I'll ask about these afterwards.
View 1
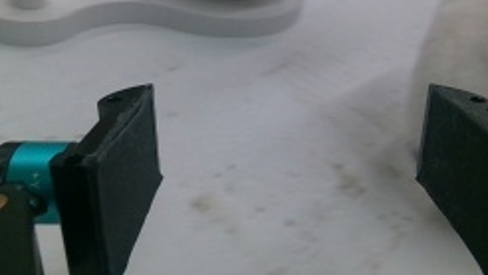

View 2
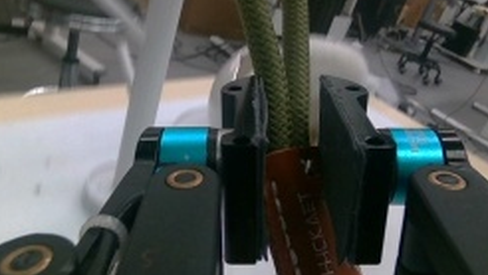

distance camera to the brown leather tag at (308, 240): 99 millimeters
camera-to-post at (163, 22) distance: 254 millimeters
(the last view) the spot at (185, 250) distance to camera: 61 millimeters
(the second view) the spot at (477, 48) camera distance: 4125 millimeters
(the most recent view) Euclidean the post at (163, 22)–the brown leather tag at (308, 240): 191 millimeters
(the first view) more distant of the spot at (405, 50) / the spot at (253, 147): the spot at (405, 50)
